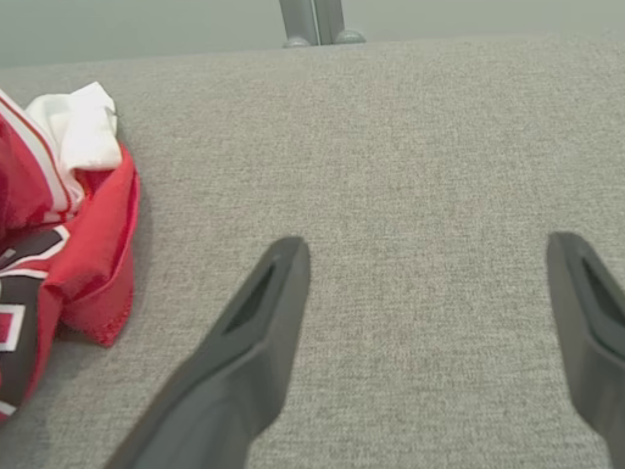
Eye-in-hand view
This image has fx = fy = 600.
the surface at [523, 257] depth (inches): 8.3
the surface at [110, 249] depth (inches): 8.5
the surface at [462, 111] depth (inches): 11.5
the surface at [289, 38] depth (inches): 27.9
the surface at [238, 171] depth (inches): 10.8
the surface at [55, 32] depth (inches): 28.8
